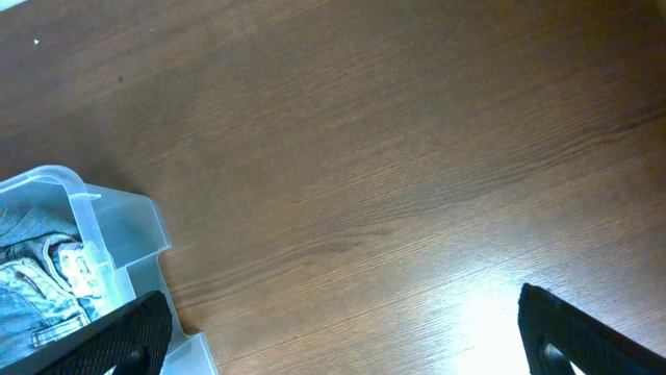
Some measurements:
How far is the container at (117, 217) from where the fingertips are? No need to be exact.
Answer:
around 28 cm
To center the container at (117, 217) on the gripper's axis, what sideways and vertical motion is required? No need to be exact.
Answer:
left 19 cm, down 8 cm
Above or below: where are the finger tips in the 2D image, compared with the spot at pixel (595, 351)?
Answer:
above
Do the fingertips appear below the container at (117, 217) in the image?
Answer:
yes
